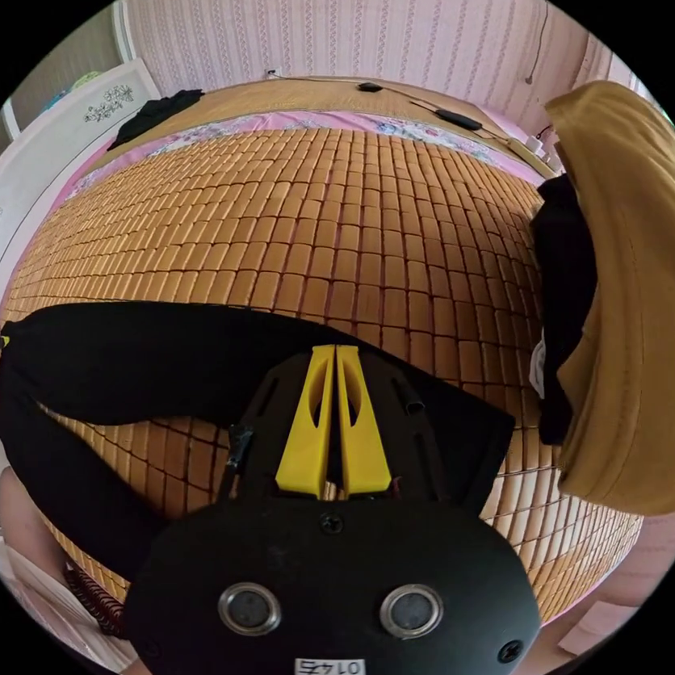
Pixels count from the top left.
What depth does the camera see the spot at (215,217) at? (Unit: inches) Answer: 9
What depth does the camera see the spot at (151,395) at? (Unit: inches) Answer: 6
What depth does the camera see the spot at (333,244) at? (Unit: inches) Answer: 8
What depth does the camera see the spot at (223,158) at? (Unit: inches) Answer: 11
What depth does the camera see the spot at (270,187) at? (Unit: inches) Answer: 9
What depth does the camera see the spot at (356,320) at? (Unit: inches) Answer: 7
